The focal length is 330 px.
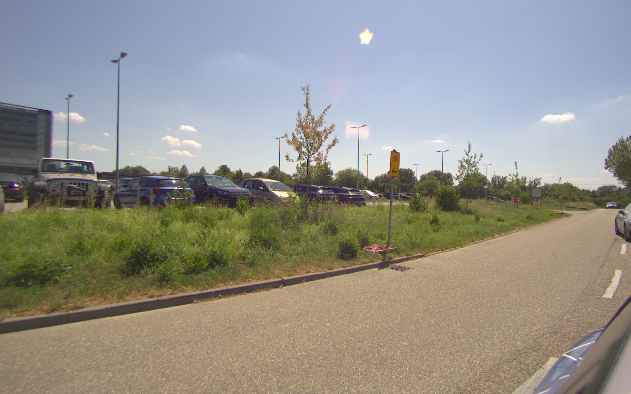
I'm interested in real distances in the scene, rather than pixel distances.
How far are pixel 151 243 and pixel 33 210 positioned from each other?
5171 millimetres

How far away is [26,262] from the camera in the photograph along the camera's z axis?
4827 mm

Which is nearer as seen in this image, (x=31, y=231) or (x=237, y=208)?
(x=31, y=231)

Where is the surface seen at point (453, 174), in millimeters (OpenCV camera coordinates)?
(9701, -1231, 22214)

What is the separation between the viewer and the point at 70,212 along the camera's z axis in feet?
27.0

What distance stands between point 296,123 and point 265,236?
17.9 ft

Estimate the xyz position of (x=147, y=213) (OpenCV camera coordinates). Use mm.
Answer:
(-4662, 549, 9299)

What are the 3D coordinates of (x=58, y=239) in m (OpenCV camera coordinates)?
(-4.93, 0.86, 6.36)

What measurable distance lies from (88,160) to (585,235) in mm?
19428

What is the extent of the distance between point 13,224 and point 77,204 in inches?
102

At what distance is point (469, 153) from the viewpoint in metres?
21.9

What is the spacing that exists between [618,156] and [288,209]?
61133mm

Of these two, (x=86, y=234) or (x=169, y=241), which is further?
(x=86, y=234)

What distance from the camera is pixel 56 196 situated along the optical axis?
8.90 metres

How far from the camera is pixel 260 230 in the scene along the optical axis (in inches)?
310

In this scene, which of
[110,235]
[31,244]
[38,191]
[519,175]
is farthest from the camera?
[519,175]

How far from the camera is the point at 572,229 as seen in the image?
1612cm

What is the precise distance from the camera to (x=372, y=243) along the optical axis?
8.36 meters

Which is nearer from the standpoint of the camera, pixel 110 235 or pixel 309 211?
pixel 110 235

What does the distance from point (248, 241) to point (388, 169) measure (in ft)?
12.8

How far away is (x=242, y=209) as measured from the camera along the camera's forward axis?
37.4 ft

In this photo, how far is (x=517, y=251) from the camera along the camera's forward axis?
9456 mm

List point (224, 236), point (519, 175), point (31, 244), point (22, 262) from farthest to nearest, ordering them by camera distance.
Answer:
point (519, 175) → point (224, 236) → point (31, 244) → point (22, 262)
